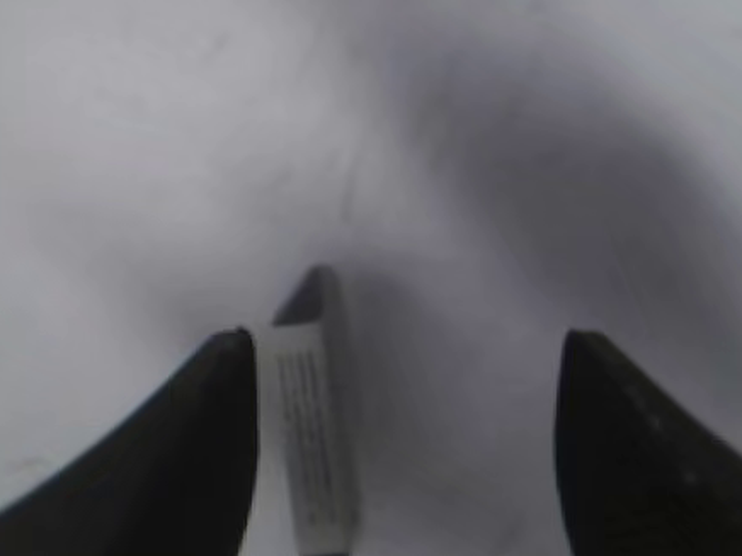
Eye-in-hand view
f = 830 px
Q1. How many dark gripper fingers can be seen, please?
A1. Two fingers

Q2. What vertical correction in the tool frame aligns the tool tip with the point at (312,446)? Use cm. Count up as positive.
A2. -4.3

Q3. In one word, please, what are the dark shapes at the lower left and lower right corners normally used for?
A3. Gripping

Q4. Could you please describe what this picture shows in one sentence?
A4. A blurry close-up shows a narrow, pale object with a dark, pointed end on a light grey surface, with dark gripper fingers at the lower edges.

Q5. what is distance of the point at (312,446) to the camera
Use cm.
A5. 17.3

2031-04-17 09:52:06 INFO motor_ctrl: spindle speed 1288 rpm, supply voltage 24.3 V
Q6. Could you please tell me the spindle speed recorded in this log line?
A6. The recorded spindle speed is 1288 rpm.

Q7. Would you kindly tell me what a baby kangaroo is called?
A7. A joey

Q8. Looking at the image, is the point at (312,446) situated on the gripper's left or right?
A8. left

